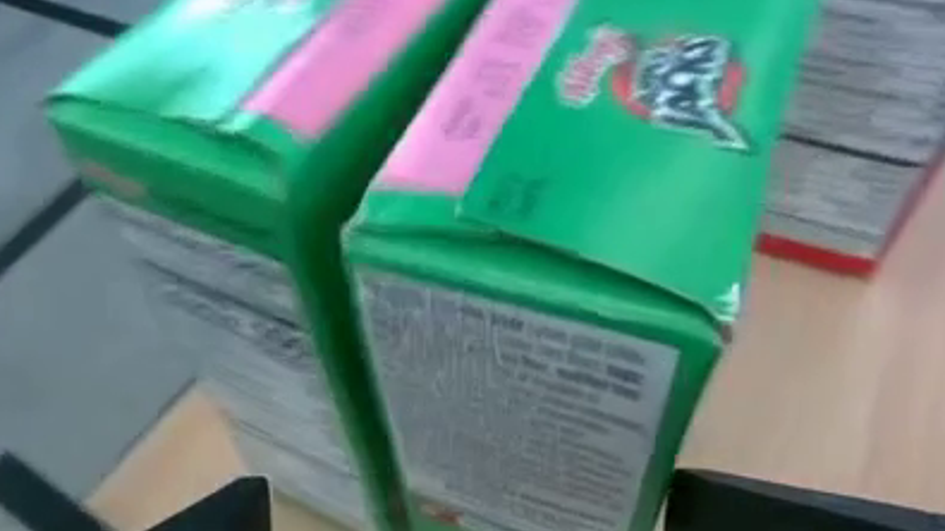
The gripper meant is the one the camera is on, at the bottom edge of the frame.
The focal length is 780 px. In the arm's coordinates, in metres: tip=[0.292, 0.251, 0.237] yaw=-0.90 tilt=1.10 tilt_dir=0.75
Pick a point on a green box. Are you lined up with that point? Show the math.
Green box: pixel (549, 235)
Spot straight below the gripper: (466, 510)
Gap right in the picture ≈ 0.012 m
Gap up in the picture ≈ 0.004 m
Picture right, in the arm's axes = (cos(yaw), sin(yaw)) = (cos(-0.90), sin(-0.90)) = (0.622, -0.783)
Picture up, in the arm's axes = (-sin(yaw), cos(yaw)) = (0.783, 0.622)
Move = gap right × picture right + gap up × picture up = 0.012 × (0.622, -0.783) + 0.004 × (0.783, 0.622) = (0.011, -0.007) m
New position = tip + move = (0.292, 0.251) + (0.011, -0.007) = (0.303, 0.244) m
Length of the move = √(0.011² + (-0.007)²) = 0.013 m
Lined up (within 0.02 m)? 0.013 < 0.02, so yes
